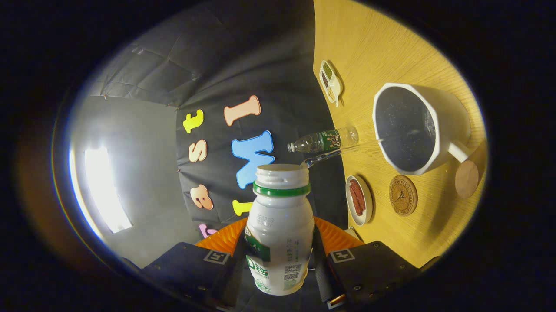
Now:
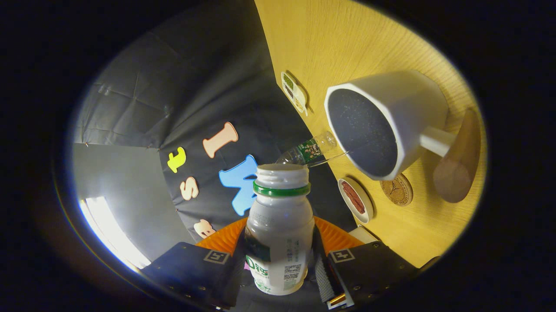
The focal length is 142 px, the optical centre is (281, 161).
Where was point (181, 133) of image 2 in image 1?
[204, 97]
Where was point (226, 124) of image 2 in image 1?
[252, 97]
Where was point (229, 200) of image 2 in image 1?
[234, 171]
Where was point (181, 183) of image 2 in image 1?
[191, 145]
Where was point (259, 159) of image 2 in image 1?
[276, 137]
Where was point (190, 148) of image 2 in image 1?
[209, 113]
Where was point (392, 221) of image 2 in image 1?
[387, 230]
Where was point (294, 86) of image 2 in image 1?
[332, 77]
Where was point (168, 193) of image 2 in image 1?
[175, 152]
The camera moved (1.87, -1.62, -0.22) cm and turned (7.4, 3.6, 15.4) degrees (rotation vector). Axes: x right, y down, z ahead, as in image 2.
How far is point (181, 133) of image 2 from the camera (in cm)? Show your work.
In image 1: (204, 97)
Lens distortion: too large to triangulate
Estimated depth ≈ 102.9 cm
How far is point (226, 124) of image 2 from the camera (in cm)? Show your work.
In image 1: (252, 97)
Lens distortion: too large to triangulate
Estimated depth ≈ 92.6 cm
